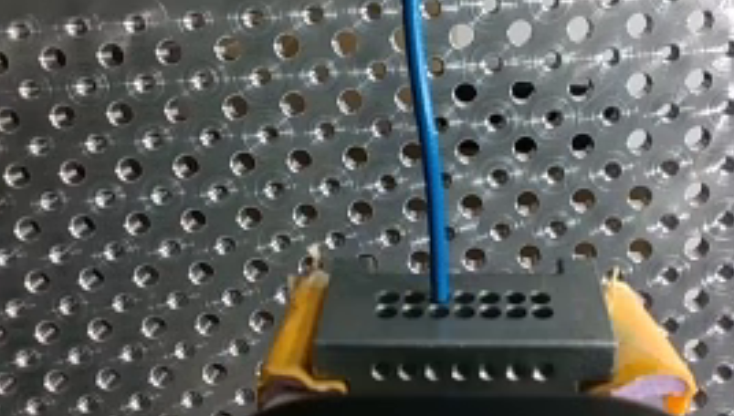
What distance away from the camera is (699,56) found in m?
0.270

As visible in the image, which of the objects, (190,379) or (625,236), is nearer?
(625,236)

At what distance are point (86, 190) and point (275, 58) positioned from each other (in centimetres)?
8.4

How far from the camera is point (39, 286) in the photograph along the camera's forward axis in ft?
1.054

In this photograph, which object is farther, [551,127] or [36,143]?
[36,143]

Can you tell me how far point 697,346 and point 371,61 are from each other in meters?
0.161

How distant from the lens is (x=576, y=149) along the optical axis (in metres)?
0.289

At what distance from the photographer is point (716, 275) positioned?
29.0 centimetres

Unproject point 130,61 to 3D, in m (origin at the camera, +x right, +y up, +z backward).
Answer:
(-0.081, 0.050, -0.292)

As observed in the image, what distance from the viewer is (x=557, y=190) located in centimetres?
28.8

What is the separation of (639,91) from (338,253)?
12.2 centimetres

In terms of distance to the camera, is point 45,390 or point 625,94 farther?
point 45,390

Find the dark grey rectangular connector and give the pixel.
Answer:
(466, 318)

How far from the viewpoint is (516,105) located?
0.923 feet

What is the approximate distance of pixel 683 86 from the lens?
0.896 ft

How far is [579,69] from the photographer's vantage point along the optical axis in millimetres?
276

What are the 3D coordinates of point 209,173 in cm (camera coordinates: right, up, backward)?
(-5.5, 1.2, -30.0)

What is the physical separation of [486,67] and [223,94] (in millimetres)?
92
